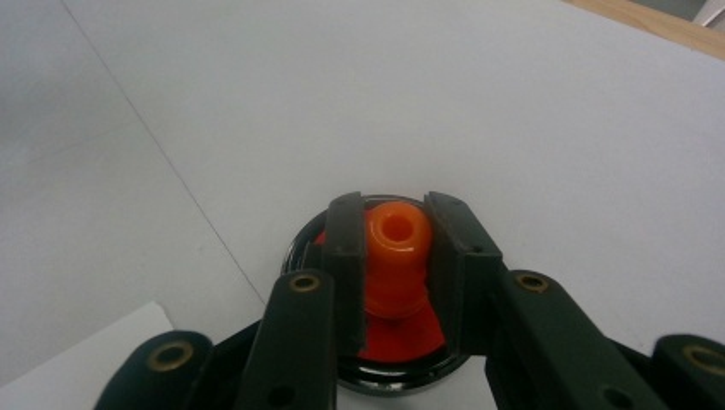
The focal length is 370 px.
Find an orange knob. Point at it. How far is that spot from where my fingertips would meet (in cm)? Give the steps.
Where the fingertips would meet: pixel (391, 233), depth ≈ 11.2 cm
Orange knob: pixel (399, 226), depth ≈ 9.8 cm
Forward = object depth − fingertip depth = 9.8 − 11.2 = -1.4 cm
Right of the fingertips ≈ 0.1 cm
Down from the fingertips ≈ -0.3 cm
Distance = √(forward² + right² + down²) = √((-1.4)² + 0.1² + (-0.3)²) = 1.4 cm
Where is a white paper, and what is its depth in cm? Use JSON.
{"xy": [64, 385], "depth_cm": 10.9}
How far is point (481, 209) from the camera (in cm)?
15.2
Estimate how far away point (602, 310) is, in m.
0.124
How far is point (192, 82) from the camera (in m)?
0.207
